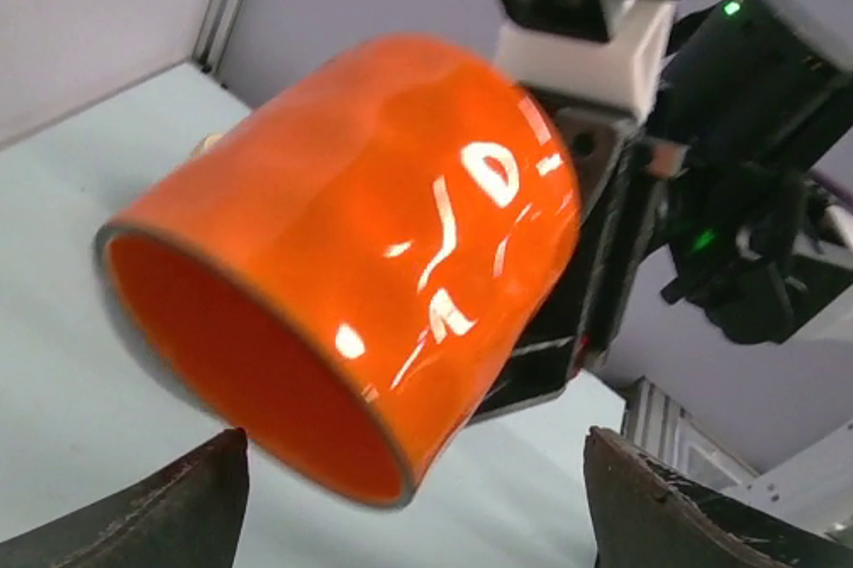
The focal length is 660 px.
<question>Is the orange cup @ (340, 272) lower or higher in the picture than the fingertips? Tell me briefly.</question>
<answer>In the picture, the orange cup @ (340, 272) appears higher than the fingertips.</answer>
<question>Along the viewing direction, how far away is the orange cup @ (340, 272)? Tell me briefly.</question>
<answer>Maybe 11.7 cm.</answer>
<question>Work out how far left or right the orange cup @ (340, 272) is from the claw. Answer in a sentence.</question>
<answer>I'd say 1.3 cm to the left.</answer>
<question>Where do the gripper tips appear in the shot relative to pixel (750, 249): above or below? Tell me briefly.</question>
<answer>The gripper tips appear below pixel (750, 249) in the shot.</answer>
